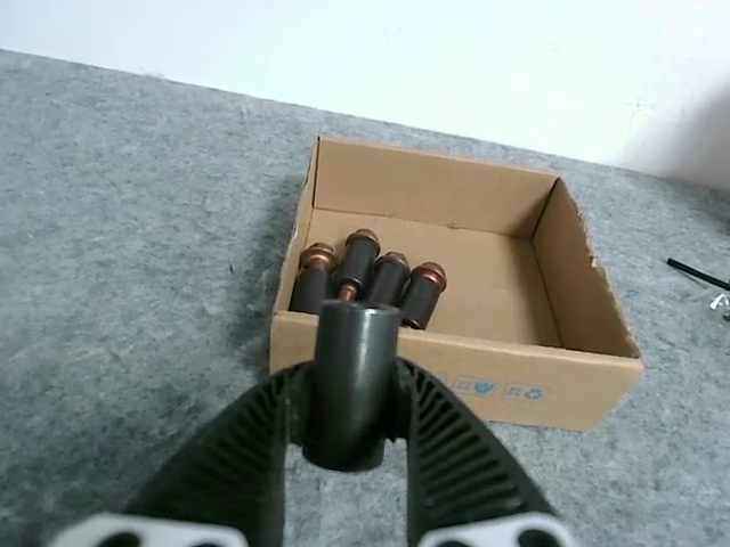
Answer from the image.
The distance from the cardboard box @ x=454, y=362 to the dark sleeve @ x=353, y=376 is 3.8 inches.
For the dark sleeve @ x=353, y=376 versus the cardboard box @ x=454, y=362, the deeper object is the cardboard box.
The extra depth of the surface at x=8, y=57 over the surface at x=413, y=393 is 11.7 inches.
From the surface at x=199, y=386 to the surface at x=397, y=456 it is 3.5 inches.
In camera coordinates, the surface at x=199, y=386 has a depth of 8.8 inches.
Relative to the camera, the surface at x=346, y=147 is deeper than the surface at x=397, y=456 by 3.2 inches.
